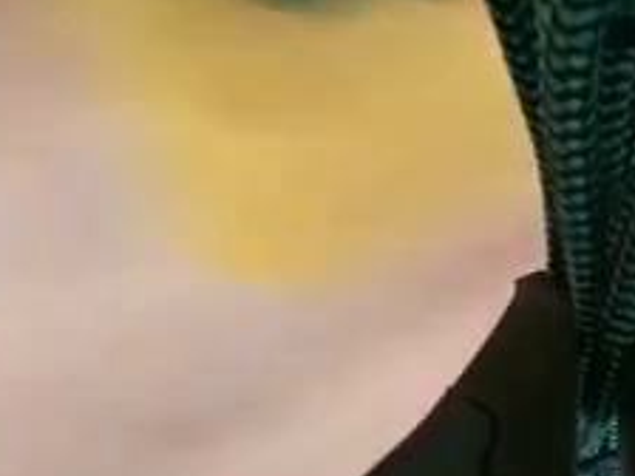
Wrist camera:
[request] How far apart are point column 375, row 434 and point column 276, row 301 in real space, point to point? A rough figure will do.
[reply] 55 millimetres
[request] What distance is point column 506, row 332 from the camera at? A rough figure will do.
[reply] 88 millimetres
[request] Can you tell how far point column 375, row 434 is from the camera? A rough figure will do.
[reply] 270 millimetres
